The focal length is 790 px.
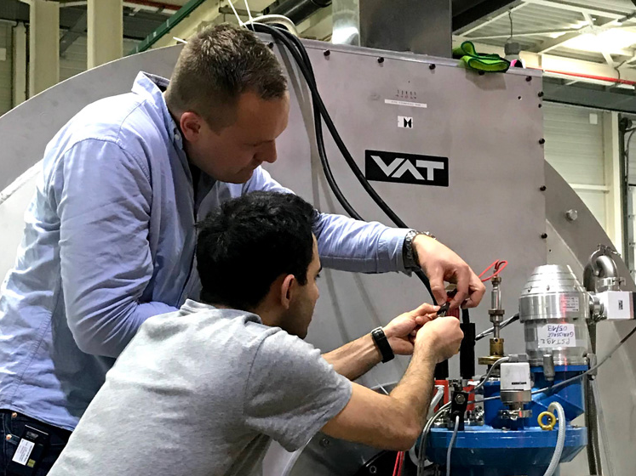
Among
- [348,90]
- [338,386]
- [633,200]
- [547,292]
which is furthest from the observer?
[633,200]

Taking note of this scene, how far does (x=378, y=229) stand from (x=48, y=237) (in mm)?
633

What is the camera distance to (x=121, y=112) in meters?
1.33

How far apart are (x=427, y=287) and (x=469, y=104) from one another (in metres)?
0.46

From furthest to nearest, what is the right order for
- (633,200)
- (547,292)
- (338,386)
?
1. (633,200)
2. (547,292)
3. (338,386)

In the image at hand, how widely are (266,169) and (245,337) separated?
2.26ft

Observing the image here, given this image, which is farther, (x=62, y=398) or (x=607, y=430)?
(x=607, y=430)

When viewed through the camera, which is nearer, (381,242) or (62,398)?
(62,398)

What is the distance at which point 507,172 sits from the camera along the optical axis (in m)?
1.92

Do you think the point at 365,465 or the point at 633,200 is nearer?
the point at 365,465

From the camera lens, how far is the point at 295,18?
9.75 ft

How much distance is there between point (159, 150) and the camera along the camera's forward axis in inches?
52.8

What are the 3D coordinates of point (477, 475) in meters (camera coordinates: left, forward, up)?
(-0.29, 1.45, -0.44)

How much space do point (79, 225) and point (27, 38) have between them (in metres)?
4.84

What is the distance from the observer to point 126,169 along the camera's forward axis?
126 cm

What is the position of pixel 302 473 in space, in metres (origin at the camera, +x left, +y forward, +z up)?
(0.03, 1.65, -0.49)

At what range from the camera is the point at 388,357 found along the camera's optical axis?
151cm

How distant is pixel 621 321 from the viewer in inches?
82.2

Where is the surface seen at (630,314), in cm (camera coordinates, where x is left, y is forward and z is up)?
(-61, 153, -15)

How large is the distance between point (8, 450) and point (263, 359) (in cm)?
45

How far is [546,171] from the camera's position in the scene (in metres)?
2.02

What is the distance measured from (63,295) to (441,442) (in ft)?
2.30

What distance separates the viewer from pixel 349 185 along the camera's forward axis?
179 cm
